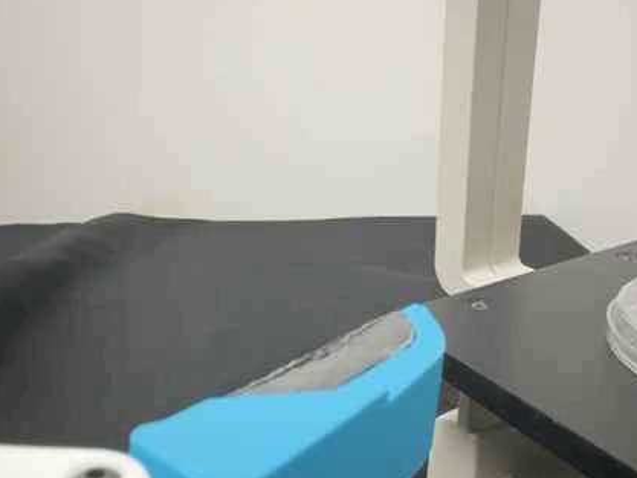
Determine whether point <459, 446> or point <35, 80> is closer to the camera.
Answer: Point <459, 446>.
What's the camera's distance to point <307, 9>? (Unit: inches)
Answer: Approximately 36.5 inches.
Between point <474, 96> and point <307, 9>, what's the distance? (Unit: inches)
Answer: Approximately 26.5 inches.
Estimate depth: point <69, 37>. (Unit: inches)
Answer: Approximately 37.9 inches.
